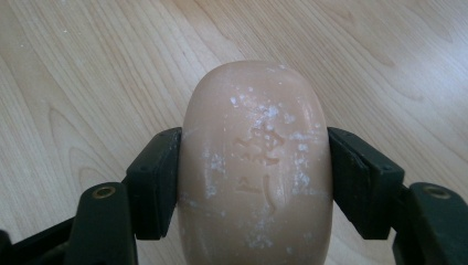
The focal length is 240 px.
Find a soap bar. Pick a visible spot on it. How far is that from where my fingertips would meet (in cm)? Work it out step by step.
Where the fingertips would meet: at (252, 146), depth ~ 11.2 cm
Soap bar: at (255, 195), depth ~ 6.8 cm
Forward = object depth - fingertip depth = 6.8 - 11.2 = -4.4 cm
Right of the fingertips ~ -0.3 cm
Down from the fingertips ~ 1.2 cm
Total distance = sqrt(forward**2 + right**2 + down**2) = sqrt((-4.4)**2 + (-0.3)**2 + 1.2**2) = 4.6 cm
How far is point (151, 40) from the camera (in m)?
0.174
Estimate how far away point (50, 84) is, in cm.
16.1
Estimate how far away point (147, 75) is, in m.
0.167
